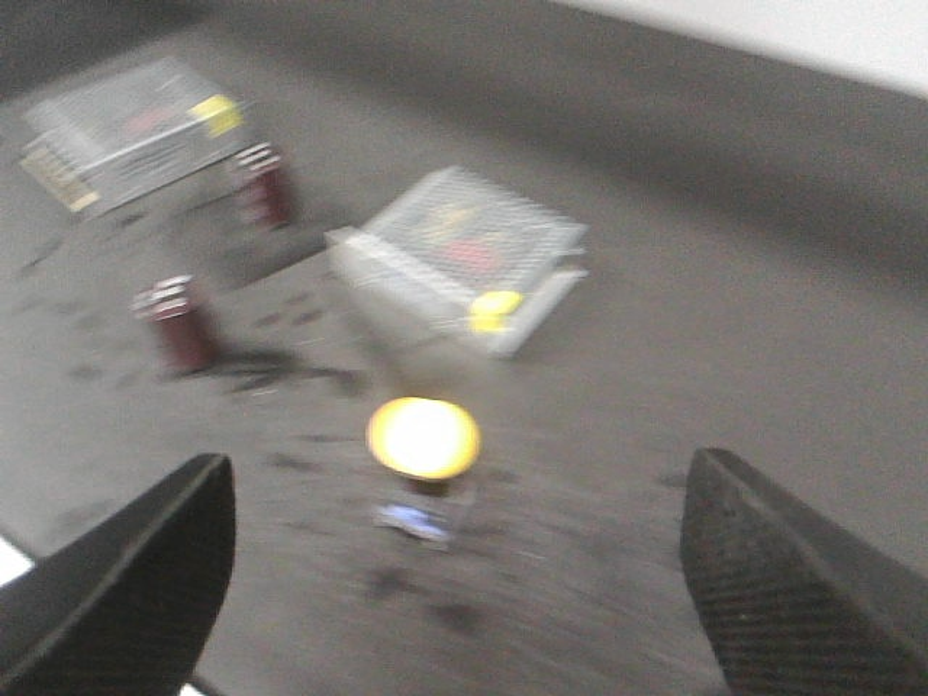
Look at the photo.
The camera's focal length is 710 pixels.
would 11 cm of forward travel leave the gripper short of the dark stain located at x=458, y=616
Yes.

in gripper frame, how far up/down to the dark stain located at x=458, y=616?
Down by 17.7 cm.

